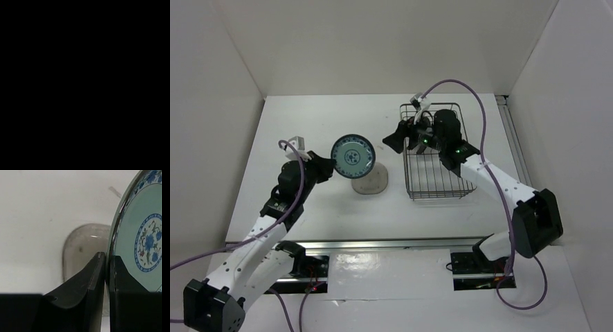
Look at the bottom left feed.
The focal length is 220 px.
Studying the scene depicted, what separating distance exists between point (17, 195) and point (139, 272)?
22.2 cm

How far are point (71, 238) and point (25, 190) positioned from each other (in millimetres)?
97

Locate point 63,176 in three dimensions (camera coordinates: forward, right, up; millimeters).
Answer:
(372, -29, 126)

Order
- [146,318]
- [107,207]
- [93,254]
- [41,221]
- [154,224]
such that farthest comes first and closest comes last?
[107,207] → [93,254] → [41,221] → [154,224] → [146,318]

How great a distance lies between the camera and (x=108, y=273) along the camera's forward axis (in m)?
0.12

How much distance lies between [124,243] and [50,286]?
17.7cm

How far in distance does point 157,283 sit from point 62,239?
0.18m

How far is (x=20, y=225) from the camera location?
32.2 cm

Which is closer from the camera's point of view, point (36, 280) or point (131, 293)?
point (131, 293)

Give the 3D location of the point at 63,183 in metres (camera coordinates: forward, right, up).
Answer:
(0.369, -0.029, 0.113)

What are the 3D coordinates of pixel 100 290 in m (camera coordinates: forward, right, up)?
(0.106, 0.009, -0.019)

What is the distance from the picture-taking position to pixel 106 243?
0.38 m

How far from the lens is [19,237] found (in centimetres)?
31.8

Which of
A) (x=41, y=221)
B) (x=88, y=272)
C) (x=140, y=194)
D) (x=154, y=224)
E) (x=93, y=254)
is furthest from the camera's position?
(x=93, y=254)

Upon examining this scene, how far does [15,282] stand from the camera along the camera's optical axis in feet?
0.99

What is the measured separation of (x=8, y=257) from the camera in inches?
12.04

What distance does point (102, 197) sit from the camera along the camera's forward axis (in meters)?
0.40

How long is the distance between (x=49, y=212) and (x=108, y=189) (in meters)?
0.13

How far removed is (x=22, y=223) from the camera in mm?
324

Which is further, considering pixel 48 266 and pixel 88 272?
pixel 48 266

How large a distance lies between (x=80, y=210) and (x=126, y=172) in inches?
6.08

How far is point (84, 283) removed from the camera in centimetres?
9.3
